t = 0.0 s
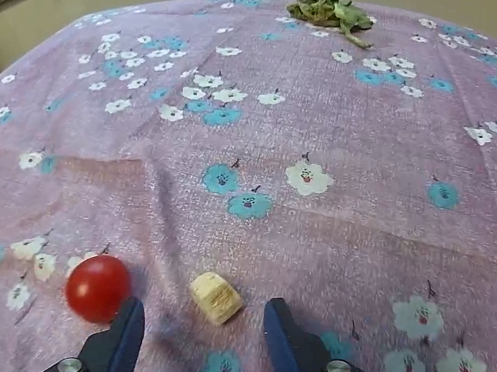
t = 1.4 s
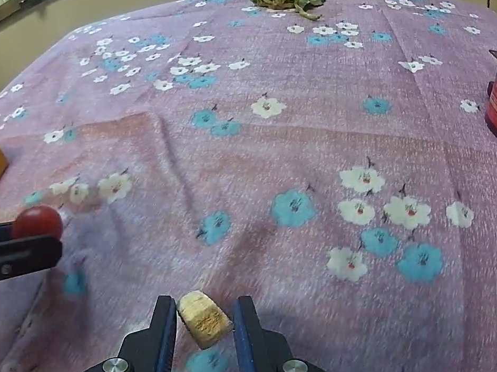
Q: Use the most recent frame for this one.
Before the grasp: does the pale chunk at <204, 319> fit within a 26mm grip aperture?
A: yes
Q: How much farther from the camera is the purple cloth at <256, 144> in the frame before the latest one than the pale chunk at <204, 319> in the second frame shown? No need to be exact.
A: 87mm
